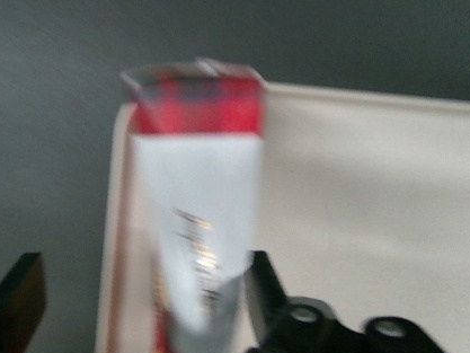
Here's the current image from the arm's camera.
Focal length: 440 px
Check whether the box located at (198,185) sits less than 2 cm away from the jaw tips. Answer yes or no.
No

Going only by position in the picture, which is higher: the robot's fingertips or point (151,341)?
The robot's fingertips

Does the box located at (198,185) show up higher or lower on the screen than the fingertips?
Higher

